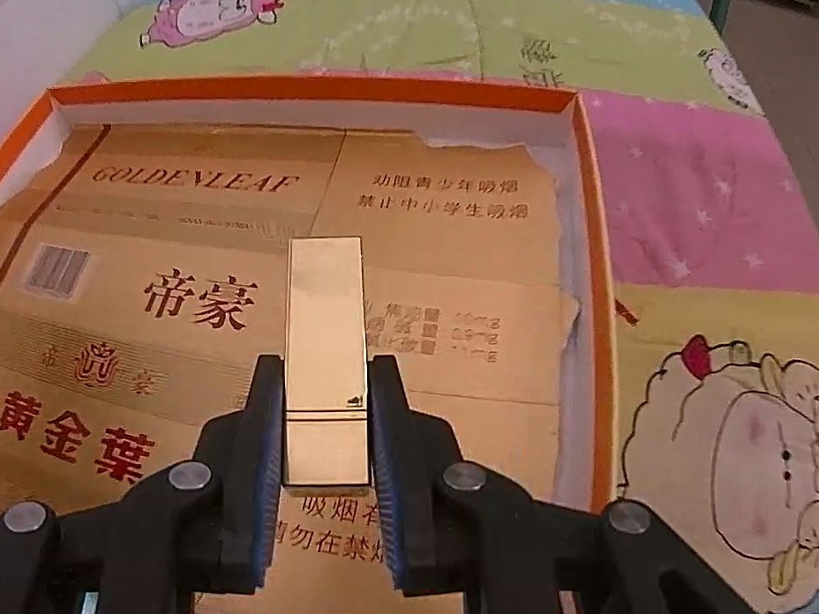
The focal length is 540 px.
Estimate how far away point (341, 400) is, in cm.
11.1
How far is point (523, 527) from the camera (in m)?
0.065
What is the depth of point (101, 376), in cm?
19.7
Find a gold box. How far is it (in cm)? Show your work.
Location: (325, 357)
Endpoints: (284, 363), (366, 363)
Size in pixels = 366 - 284 = 82 px
Actual size ≈ 1.8 cm
Depth = focal length · actual size / size in pixels = 540 · 1.8 / 82 = 11.9 cm
